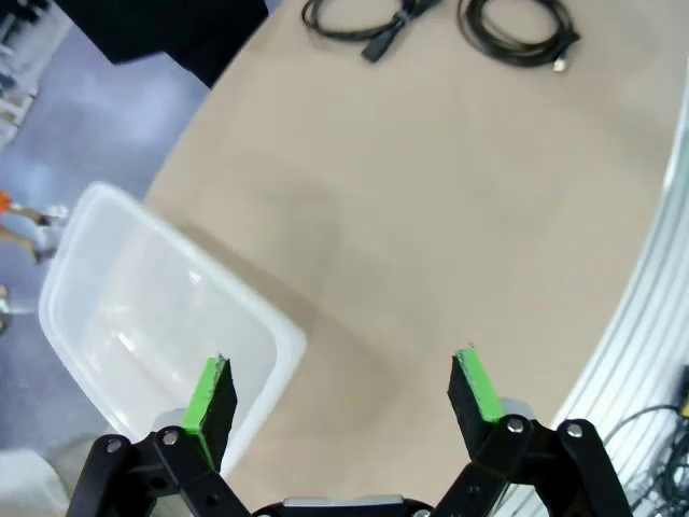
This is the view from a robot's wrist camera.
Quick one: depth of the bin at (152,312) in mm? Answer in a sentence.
It's 476 mm away.
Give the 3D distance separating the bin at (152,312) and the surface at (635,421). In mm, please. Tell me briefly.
Roughly 727 mm in a straight line.
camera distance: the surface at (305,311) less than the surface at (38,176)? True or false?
true
